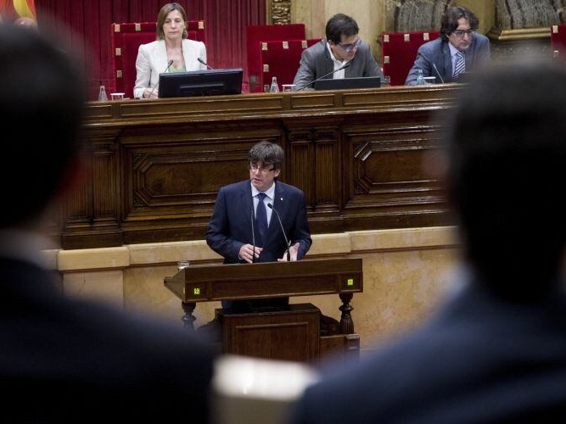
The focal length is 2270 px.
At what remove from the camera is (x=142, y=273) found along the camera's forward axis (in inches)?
506

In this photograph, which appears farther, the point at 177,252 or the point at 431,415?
the point at 177,252

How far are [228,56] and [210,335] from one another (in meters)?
10.8

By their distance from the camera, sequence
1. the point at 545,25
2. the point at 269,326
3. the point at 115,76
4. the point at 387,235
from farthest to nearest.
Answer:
the point at 545,25 → the point at 115,76 → the point at 387,235 → the point at 269,326

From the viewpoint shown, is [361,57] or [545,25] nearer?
[361,57]

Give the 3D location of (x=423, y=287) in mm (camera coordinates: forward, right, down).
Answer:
(13512, 837, 446)

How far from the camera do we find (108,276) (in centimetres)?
1276

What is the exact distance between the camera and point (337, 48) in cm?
1446

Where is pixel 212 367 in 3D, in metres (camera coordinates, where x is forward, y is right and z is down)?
(2.09, -0.06, 0.14)

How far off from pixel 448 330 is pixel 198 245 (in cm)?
1092

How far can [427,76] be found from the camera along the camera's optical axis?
14841 millimetres

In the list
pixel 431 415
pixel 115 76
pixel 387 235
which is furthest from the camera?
pixel 115 76

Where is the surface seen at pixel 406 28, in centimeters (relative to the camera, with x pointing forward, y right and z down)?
(1932, 105, -156)

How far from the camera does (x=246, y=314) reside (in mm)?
11126

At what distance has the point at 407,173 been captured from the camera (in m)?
13.6

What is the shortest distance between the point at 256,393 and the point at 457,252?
0.26 meters

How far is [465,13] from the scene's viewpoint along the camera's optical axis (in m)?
14.8

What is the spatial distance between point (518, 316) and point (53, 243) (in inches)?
429

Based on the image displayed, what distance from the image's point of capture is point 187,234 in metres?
13.1

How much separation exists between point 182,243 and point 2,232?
10.8 meters

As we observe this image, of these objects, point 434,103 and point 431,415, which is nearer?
point 431,415

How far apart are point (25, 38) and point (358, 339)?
9571 mm

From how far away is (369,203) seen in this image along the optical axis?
532 inches
